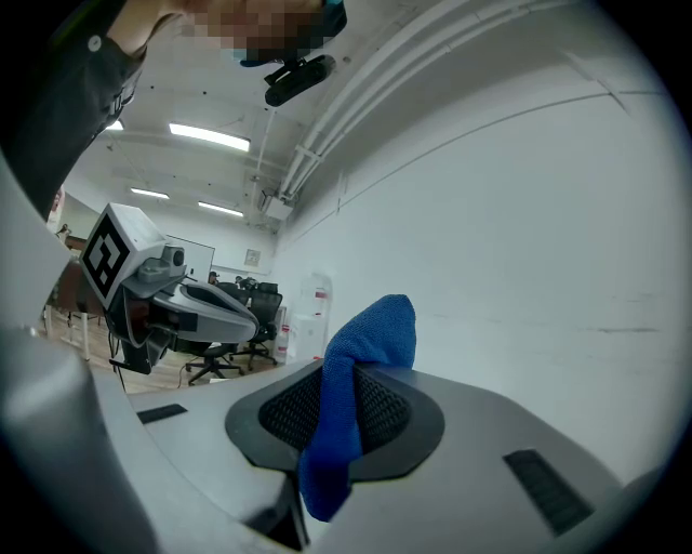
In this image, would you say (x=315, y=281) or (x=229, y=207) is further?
(x=229, y=207)

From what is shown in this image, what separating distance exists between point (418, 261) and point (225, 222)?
6028 millimetres

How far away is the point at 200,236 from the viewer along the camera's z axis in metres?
4.16

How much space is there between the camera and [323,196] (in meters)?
2.53

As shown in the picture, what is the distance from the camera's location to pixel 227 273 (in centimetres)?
479.2

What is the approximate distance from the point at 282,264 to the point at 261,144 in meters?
2.75

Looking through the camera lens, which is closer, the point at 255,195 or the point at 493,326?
the point at 493,326

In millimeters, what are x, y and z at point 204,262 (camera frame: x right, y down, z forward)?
(-3118, -315, 2963)

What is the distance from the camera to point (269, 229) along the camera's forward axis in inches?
220.02

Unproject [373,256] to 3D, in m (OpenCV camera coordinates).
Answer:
(0.222, -0.158, 1.299)

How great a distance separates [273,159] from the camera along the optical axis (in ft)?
9.37

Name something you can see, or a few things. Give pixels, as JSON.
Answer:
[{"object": "cloth", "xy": [340, 397]}]

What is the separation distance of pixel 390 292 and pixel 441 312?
1.249 ft

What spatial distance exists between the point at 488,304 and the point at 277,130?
11.787 ft

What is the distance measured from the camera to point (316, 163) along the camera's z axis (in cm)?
199.3

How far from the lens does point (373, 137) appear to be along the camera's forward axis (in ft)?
5.29

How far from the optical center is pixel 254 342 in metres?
1.96

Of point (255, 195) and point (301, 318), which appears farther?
point (255, 195)
